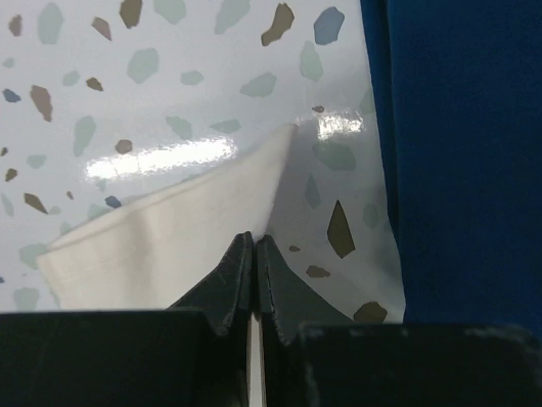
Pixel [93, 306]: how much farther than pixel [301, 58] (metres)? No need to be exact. 0.06 m
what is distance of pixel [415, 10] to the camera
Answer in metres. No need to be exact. 0.14 m
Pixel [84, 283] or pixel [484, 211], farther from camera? Pixel [84, 283]
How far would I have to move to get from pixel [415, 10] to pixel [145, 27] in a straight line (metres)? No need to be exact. 0.12 m
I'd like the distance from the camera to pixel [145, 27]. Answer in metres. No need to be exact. 0.19 m
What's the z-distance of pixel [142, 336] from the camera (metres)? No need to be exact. 0.03 m
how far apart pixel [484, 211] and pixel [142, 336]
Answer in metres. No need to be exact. 0.14 m
